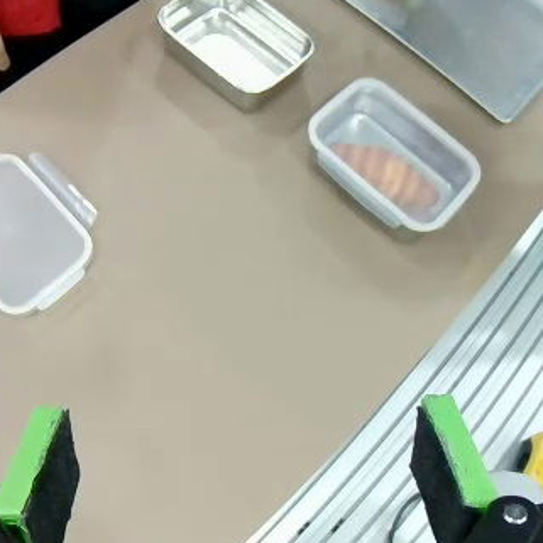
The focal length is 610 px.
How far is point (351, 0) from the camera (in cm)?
84.1
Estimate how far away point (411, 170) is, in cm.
72.9
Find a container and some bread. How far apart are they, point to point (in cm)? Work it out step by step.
Container: at (220, 27), depth ≈ 80.6 cm
Bread: at (378, 166), depth ≈ 73.5 cm
Offset in the image plane ≈ 28.1 cm
Depth offset = 80.6 - 73.5 = 7.1 cm
Straight-line distance = √(offset in the image plane² + depth offset²) = √(28.1² + 7.1²) = 29.0 cm
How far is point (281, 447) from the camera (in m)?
0.604
